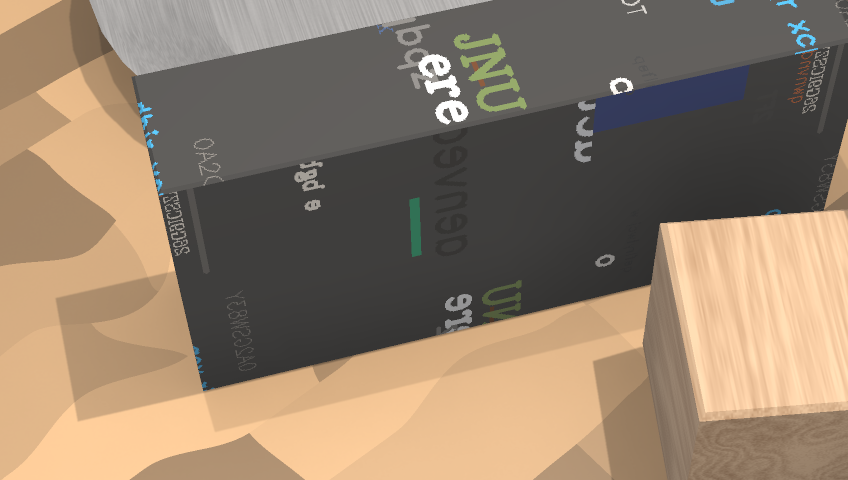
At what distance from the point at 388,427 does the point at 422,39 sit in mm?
105

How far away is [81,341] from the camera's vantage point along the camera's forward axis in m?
0.487

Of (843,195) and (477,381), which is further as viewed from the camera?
(843,195)

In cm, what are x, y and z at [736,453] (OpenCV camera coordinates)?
(7.3, 5.0, 41.7)

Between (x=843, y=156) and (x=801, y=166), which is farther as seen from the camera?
(x=843, y=156)

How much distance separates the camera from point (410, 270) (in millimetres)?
457

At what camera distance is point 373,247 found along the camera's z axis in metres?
0.445

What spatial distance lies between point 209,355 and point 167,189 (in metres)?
0.070

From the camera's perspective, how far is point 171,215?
41.4 cm

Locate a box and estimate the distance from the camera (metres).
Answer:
[476, 164], 0.430 metres

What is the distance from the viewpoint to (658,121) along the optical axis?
43.6 centimetres

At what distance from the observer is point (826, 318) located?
0.418 meters

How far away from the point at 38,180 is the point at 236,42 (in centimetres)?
7.5

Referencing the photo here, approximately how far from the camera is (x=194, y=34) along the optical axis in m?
0.544

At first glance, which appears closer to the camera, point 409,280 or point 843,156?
point 409,280

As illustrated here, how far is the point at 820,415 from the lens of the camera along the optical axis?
40.6 centimetres

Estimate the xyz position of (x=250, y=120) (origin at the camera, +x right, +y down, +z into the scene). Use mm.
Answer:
(-41, -28, 419)

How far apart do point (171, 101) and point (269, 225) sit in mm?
38
